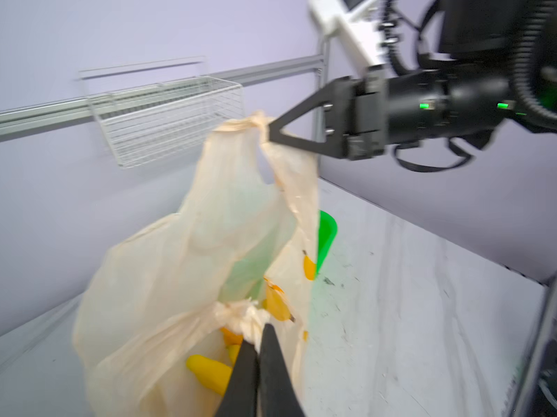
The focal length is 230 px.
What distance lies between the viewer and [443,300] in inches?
21.05

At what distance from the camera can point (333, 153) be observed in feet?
0.73

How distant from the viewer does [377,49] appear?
207mm

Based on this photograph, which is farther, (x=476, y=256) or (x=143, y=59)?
(x=476, y=256)

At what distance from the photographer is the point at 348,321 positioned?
49.8cm

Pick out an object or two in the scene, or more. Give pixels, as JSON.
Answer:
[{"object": "wire basket", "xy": [165, 115]}]

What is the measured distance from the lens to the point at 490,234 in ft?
2.19

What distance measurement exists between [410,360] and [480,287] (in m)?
0.25

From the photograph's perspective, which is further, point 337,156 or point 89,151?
point 89,151

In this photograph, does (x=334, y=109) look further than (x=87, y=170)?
No

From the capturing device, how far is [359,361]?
44.1 centimetres

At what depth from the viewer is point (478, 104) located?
19.6 cm

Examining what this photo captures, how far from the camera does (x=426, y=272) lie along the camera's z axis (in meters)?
0.59

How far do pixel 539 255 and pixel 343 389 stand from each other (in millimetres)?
586

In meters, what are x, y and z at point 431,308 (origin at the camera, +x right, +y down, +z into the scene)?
(0.317, 0.195, 0.520)

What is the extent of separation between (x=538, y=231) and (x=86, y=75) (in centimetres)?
102.7

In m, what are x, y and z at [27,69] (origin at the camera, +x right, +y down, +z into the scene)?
(-0.422, -0.219, 0.360)

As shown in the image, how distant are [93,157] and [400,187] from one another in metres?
0.85
